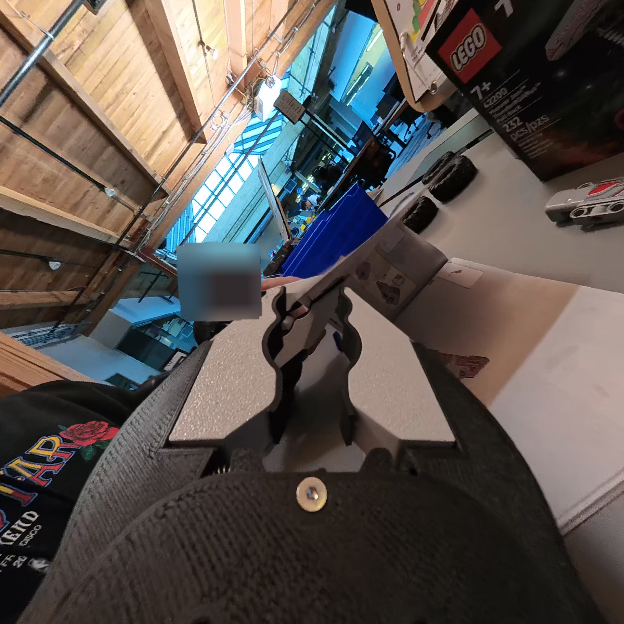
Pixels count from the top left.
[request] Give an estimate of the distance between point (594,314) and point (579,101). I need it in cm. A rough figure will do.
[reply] approx 14 centimetres
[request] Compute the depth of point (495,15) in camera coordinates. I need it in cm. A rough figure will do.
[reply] Maybe 15 centimetres.
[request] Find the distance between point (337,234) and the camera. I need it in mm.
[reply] Maybe 491 millimetres.
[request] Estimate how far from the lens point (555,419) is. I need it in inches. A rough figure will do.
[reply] Point (555,419) sits about 5 inches away.
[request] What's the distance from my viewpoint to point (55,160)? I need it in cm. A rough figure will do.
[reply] Looks like 292 centimetres.
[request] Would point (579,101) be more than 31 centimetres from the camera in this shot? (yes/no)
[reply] No
